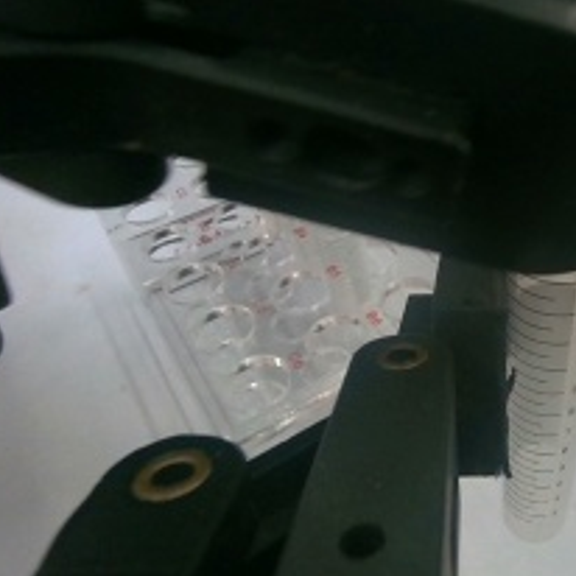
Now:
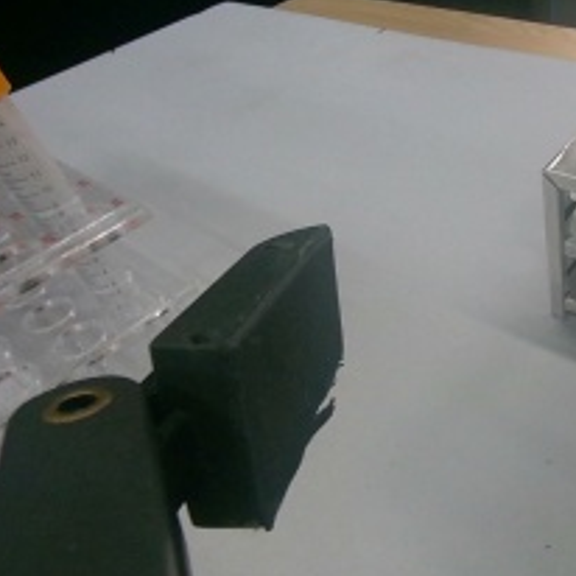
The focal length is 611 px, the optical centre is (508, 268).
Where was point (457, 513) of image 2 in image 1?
out of view
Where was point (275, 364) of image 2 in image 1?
on the gripper
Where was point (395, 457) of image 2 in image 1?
out of view
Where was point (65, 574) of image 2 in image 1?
on the gripper
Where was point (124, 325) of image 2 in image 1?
hidden
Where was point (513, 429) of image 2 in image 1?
out of view
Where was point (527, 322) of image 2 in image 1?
out of view
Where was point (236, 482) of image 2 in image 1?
on the gripper
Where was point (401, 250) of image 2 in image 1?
out of view
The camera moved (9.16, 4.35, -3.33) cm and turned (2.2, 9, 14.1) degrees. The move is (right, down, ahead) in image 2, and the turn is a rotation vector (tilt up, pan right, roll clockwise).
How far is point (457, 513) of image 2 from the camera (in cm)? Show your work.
Same point in image 1: out of view, so can't triangulate
Estimated depth ≈ 19.4 cm
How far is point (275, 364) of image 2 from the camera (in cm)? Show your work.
Same point in image 1: it moves with the camera, so can't triangulate
Estimated depth ≈ 7.6 cm
